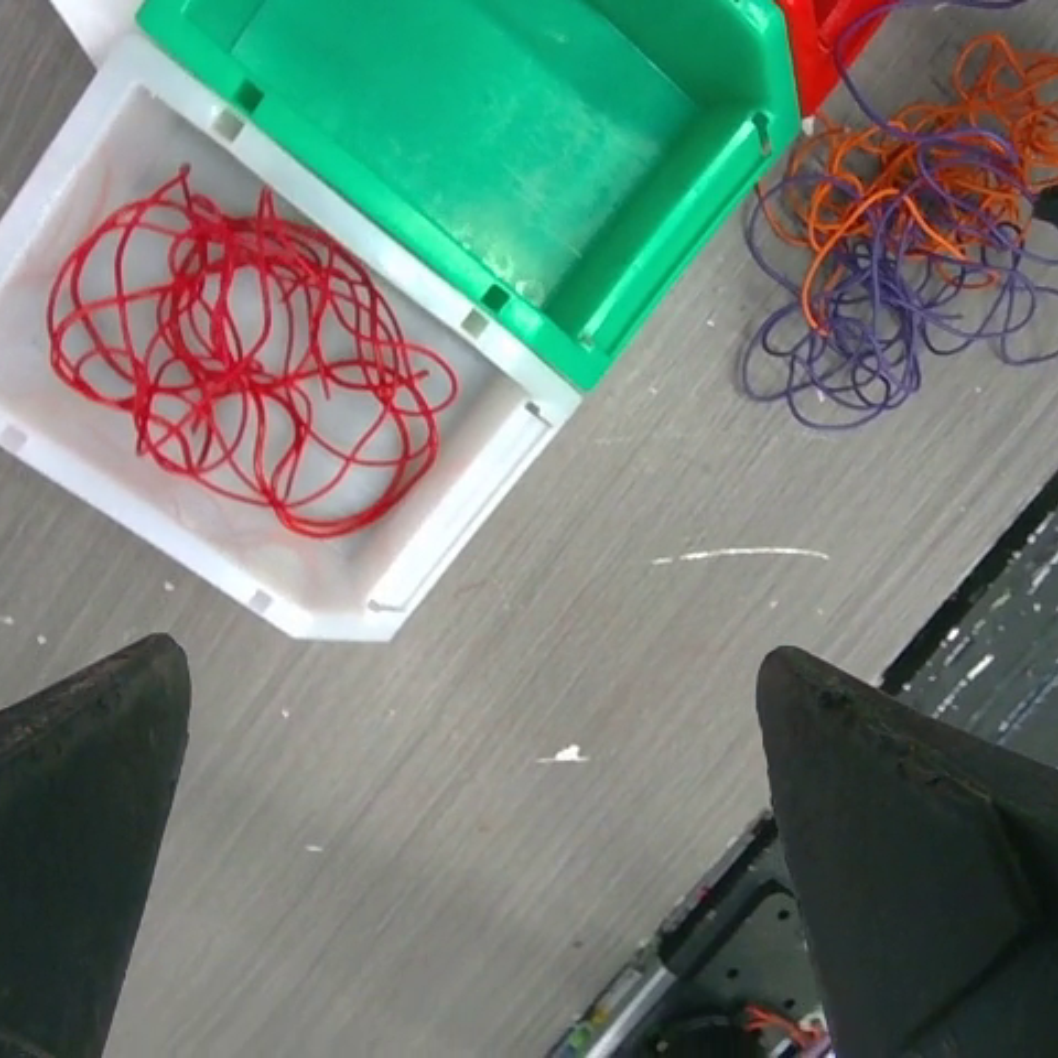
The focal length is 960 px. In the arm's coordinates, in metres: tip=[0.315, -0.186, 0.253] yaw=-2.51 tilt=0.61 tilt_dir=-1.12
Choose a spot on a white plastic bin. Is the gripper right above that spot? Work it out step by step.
White plastic bin: pixel (338, 589)
Spot straight below the gripper: (401, 425)
Error right in the image ≈ -0.025 m
Error up in the image ≈ -0.055 m
Image right, in the arm's axes = (cos(yaw), sin(yaw)) = (cos(-2.51), sin(-2.51)) = (-0.807, -0.590)
Image up, in the arm's axes = (-sin(yaw), cos(yaw)) = (0.590, -0.807)
Move = error right · image right + error up · image up = -0.025 · (-0.807, -0.590) + (-0.055) · (0.590, -0.807) = (-0.012, 0.059) m
New position = tip + move = (0.315, -0.186) + (-0.012, 0.059) = (0.303, -0.127) m
Distance to move = √((-0.012)² + 0.059²) = 0.060 m
Lined up (within 0.02 m)? 0.060 ≥ 0.02, so no
